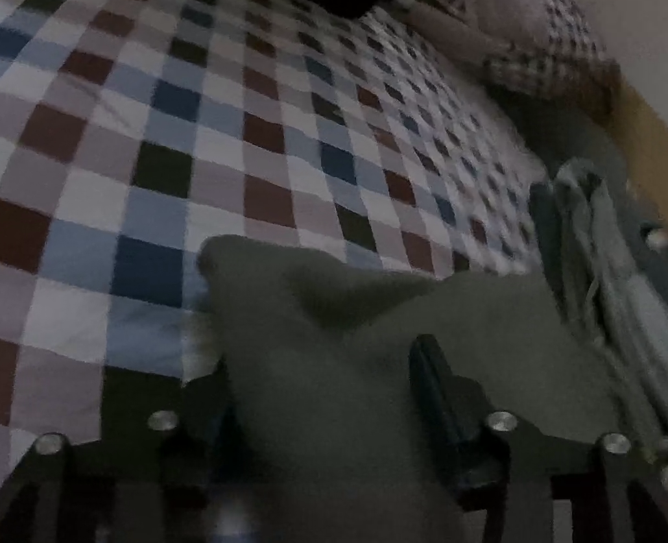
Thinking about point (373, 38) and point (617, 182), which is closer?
point (373, 38)

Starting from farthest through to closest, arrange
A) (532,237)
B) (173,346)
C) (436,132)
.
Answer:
1. (532,237)
2. (436,132)
3. (173,346)

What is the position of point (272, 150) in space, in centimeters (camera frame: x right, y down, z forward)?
(-3.1, -6.1, 19.4)

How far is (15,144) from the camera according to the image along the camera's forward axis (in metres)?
0.106

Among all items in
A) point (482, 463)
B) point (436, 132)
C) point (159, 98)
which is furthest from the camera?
point (436, 132)

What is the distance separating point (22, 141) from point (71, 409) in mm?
99

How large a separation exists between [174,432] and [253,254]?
0.067 m

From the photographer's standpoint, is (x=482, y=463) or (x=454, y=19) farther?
(x=454, y=19)

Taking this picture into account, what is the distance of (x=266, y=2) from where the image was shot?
296 millimetres

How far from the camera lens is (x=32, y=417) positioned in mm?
75

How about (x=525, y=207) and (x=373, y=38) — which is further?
(x=525, y=207)

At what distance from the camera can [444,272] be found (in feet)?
0.795

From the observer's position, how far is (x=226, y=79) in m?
0.202

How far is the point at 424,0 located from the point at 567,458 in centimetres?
70.8

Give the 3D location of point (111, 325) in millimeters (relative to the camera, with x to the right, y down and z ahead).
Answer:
(-66, 17, 105)

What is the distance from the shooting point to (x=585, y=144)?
2.664 feet

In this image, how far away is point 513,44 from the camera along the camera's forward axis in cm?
67.9

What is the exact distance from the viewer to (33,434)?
0.073 meters

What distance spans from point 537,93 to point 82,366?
1.044 m

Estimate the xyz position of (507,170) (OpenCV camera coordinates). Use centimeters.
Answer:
(23.6, -13.4, 49.3)

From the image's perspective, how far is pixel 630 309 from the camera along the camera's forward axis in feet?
1.130

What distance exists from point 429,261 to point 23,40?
0.839 ft

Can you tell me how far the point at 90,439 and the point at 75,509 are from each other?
2.9 centimetres
